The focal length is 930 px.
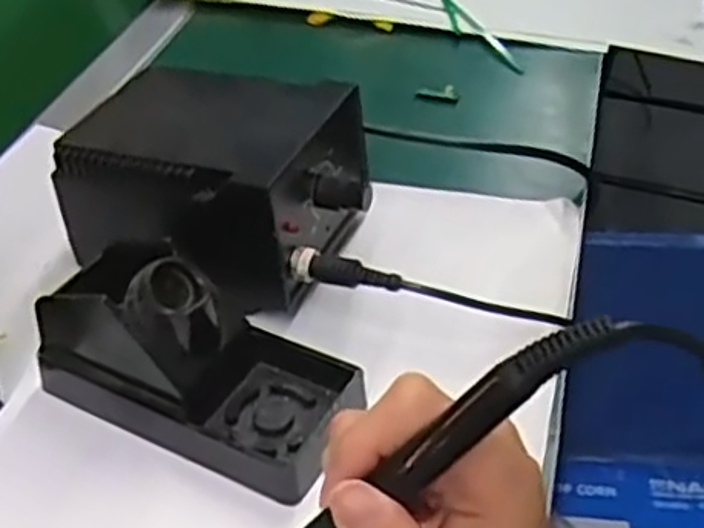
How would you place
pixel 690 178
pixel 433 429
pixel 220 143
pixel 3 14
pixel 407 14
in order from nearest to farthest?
pixel 433 429
pixel 220 143
pixel 407 14
pixel 3 14
pixel 690 178

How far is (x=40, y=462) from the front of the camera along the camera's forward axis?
0.436 m

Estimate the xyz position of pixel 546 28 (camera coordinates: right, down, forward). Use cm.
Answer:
(23.7, -28.7, 114.1)

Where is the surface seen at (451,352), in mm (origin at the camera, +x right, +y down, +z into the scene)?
(52, 46, 486)

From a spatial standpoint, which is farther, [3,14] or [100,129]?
[3,14]

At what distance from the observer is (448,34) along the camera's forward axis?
76.0 centimetres

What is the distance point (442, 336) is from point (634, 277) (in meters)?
0.406

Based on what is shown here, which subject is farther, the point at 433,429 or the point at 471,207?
the point at 471,207

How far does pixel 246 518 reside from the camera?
405mm

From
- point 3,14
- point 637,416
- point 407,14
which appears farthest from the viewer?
point 3,14

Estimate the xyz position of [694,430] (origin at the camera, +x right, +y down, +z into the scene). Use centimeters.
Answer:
(33.4, 16.3, 92.0)

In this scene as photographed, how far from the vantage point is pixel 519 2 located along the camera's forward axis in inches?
43.29

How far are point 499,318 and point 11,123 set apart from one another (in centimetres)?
74.8

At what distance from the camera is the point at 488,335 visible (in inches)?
19.11

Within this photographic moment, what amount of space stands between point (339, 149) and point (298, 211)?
4.3 cm

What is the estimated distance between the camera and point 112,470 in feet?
1.416

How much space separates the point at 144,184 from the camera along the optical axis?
1.575ft

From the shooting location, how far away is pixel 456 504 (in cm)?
29.2

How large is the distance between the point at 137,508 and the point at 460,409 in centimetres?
20.1

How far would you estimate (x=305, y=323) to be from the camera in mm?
493

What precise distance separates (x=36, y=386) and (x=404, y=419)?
0.254 meters

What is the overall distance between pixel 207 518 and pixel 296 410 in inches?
2.64
